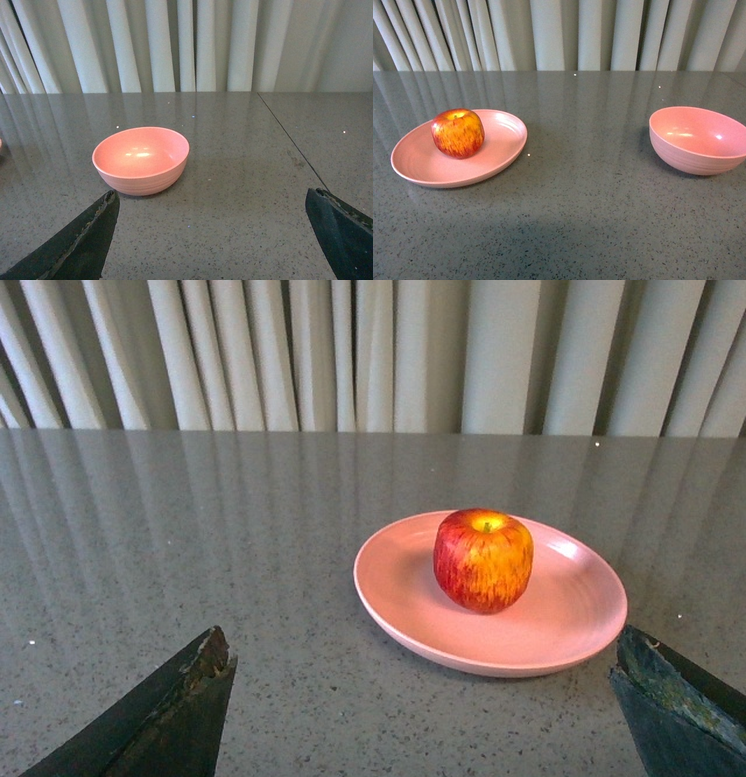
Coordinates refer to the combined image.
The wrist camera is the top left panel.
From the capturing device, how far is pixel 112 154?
14.28 inches

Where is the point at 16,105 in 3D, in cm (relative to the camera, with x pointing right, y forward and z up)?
(-46.8, 63.0, 10.1)

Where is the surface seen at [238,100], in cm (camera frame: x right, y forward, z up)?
(14.3, 64.1, 11.7)

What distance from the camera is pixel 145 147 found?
395 millimetres

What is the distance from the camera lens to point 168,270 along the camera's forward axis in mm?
230

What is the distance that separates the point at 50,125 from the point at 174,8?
0.42 meters

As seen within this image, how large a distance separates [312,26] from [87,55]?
2.082 feet

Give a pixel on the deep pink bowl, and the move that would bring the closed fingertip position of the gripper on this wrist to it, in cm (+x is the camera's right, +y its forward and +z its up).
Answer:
(141, 159), offset (-8.3, 29.0, -0.6)

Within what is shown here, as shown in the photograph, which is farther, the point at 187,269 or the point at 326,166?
the point at 326,166

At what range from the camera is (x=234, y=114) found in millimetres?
562

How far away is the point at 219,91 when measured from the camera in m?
0.73

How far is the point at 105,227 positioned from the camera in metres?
0.09

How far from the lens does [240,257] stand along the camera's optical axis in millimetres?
239

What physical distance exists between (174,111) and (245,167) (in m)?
0.27

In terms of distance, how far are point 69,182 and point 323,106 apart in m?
0.61

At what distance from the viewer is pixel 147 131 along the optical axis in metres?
0.39

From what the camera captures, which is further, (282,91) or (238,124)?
(282,91)

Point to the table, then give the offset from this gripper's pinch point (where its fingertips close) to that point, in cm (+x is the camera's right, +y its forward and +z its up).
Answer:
(291, 145), offset (18.9, 33.3, 1.6)

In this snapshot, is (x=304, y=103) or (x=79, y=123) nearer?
(x=79, y=123)
